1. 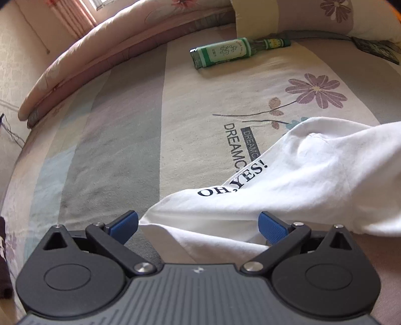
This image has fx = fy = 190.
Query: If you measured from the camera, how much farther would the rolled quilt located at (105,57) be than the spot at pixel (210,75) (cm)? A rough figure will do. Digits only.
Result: 22
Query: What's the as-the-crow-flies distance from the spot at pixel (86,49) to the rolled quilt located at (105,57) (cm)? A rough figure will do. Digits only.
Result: 9
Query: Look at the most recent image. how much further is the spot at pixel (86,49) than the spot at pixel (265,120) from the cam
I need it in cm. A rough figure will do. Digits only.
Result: 26
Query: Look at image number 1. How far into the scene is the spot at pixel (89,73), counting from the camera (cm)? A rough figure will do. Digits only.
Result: 60
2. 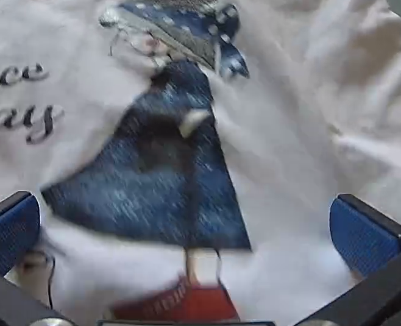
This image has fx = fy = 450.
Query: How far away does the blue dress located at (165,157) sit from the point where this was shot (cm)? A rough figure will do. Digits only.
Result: 17
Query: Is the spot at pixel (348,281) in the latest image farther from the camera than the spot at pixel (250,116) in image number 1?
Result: No.
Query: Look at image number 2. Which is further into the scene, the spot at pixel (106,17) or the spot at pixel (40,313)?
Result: spot at pixel (106,17)
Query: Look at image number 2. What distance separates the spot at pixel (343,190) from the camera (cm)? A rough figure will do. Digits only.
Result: 16
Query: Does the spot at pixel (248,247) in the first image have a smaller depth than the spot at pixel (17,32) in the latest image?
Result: Yes.
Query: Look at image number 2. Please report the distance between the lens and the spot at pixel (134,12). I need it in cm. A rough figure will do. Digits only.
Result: 22
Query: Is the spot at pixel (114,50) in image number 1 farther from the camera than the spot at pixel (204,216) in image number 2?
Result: Yes.
